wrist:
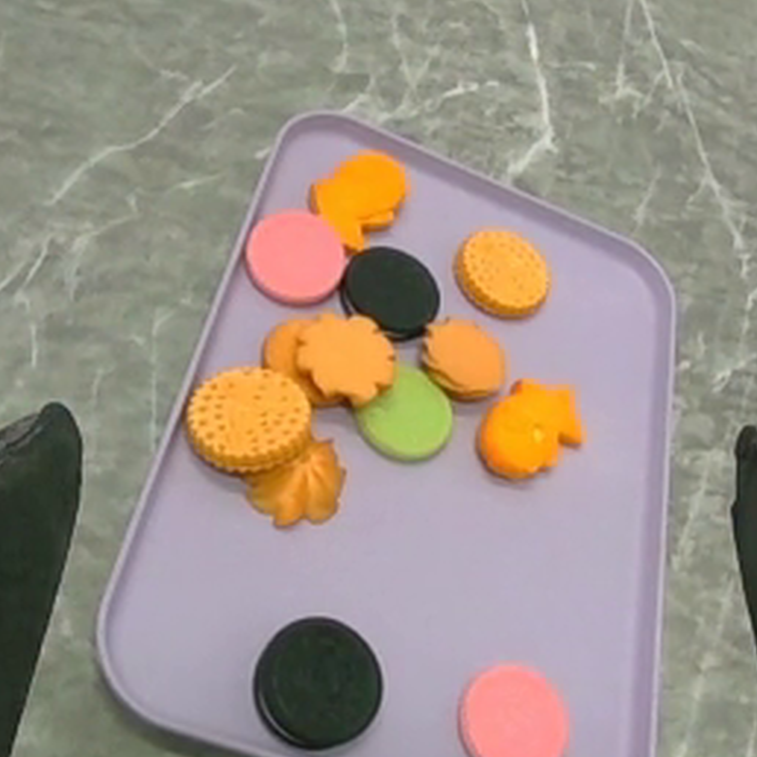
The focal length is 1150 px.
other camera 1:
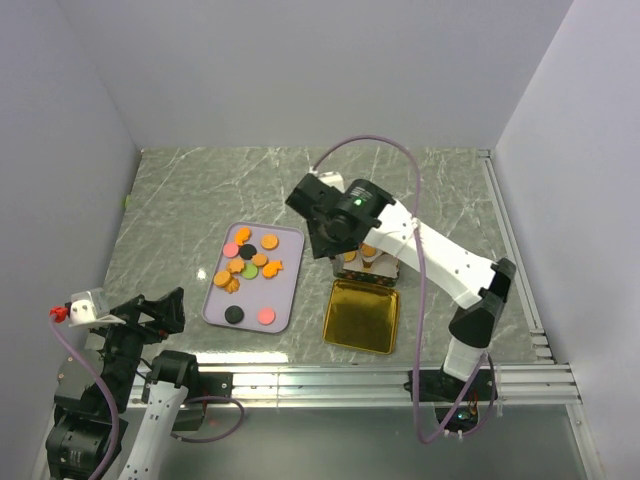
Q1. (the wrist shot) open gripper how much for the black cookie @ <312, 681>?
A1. Approximately 1.8 inches.

